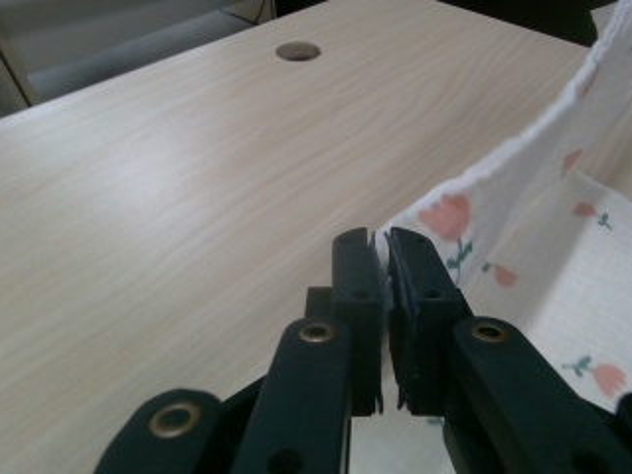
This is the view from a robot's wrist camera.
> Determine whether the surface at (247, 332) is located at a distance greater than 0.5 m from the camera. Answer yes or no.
No
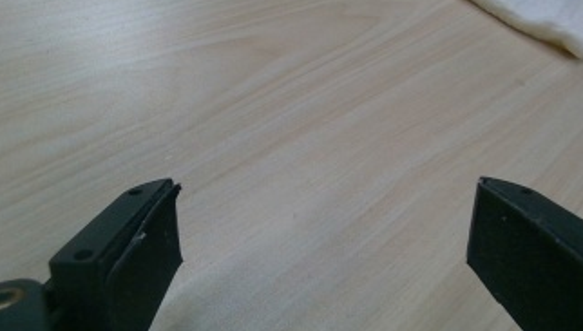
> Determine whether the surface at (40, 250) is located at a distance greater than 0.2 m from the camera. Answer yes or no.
No
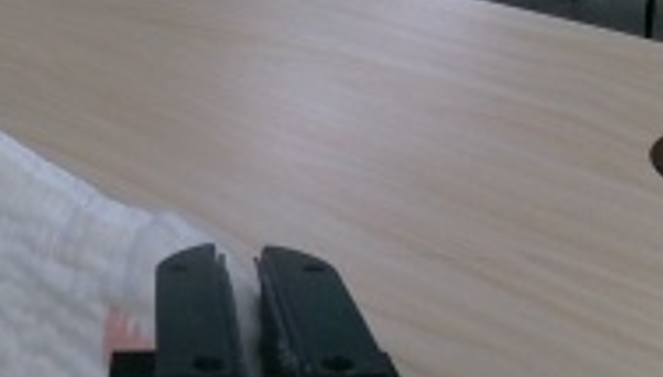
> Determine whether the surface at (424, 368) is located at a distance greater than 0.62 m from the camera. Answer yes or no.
No
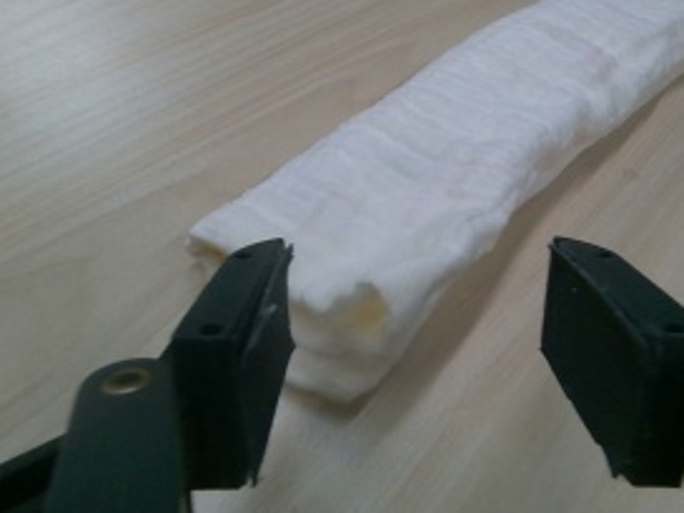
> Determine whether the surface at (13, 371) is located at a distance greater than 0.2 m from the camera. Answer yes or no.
No
